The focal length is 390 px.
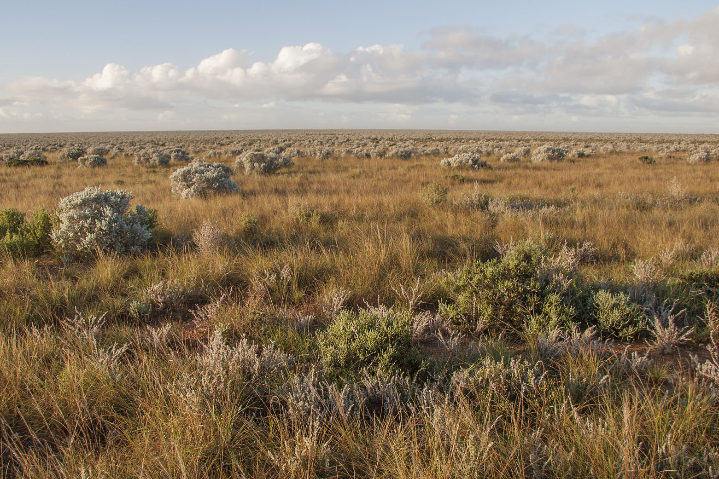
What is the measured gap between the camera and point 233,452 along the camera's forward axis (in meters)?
1.84

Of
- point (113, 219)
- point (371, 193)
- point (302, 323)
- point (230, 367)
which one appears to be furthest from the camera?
point (371, 193)

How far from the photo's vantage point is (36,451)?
1900mm

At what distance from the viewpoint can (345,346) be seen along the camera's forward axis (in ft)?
8.67

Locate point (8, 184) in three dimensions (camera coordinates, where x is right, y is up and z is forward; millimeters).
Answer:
(-11298, 1778, 11517)

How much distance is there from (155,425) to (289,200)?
626cm

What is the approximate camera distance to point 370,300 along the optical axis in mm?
3983

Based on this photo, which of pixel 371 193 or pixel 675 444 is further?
pixel 371 193

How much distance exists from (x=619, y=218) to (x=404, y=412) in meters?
6.58

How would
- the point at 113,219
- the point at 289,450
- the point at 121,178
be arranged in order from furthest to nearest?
the point at 121,178
the point at 113,219
the point at 289,450

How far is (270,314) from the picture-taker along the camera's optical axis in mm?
3370

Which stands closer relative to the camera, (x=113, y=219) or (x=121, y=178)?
(x=113, y=219)

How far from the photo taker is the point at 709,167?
16.8m

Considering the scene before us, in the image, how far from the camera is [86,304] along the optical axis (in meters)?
3.61

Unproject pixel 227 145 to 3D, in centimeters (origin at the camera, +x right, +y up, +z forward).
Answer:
(-1341, 948, 3788)

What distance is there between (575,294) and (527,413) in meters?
1.81

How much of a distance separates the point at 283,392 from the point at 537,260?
3.05 meters

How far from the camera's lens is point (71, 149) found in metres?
22.0

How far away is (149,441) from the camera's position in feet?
6.15

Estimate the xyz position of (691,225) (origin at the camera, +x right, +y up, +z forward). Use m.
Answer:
(5.19, 0.22, 6.56)

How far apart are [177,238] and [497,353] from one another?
484 centimetres

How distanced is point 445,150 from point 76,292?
86.7 ft

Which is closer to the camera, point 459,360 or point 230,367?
point 230,367
